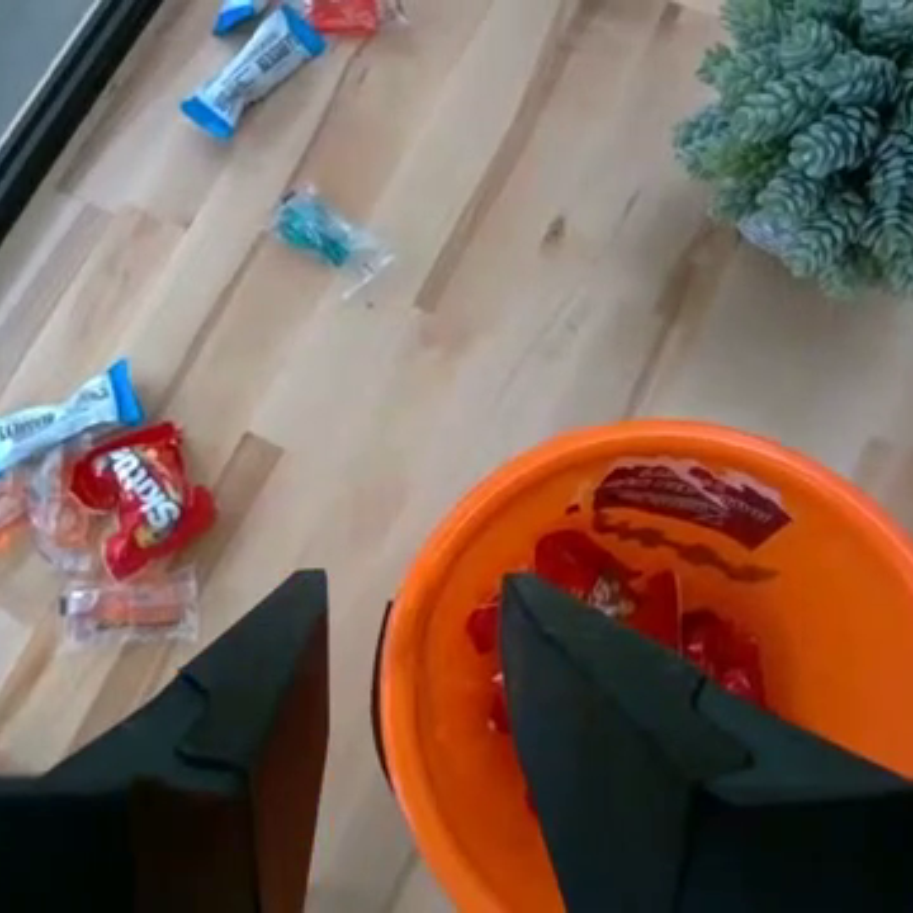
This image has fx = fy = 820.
Would the orange bucket at 708,505 be on the left or right hand side of a person facing the camera head-on?
=> left
From the camera's perspective, if the gripper moves sideways to knock the red candy packet at 128,480 aside, is the gripper side farthest from the red candy packet at 128,480 its left or right?
=> right
